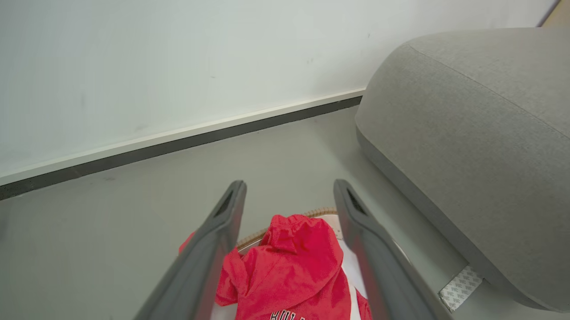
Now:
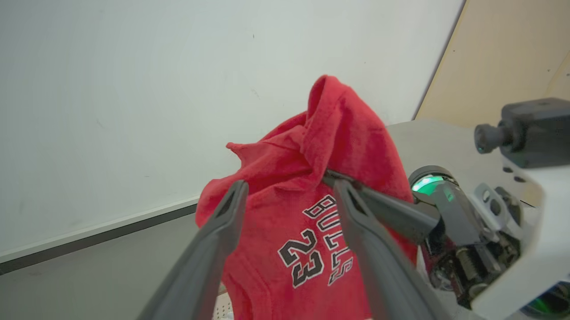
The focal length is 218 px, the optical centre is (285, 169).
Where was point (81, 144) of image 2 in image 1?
[134, 23]
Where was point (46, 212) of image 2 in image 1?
[108, 113]
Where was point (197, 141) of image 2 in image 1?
[269, 32]
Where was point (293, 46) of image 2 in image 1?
out of view
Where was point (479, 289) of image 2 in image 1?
out of view
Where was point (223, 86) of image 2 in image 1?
out of view
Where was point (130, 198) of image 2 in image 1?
[193, 104]
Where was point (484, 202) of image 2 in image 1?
out of view
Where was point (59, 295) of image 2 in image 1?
[133, 201]
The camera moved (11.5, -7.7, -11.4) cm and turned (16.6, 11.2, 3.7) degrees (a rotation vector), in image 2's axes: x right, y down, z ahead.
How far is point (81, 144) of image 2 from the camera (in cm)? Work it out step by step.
Match in image 1: (134, 23)
Lens distortion: too large to triangulate
Estimated depth ≈ 50.3 cm
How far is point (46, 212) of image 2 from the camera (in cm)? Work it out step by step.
Match in image 1: (108, 113)
Lens distortion: too large to triangulate
Estimated depth ≈ 51.8 cm
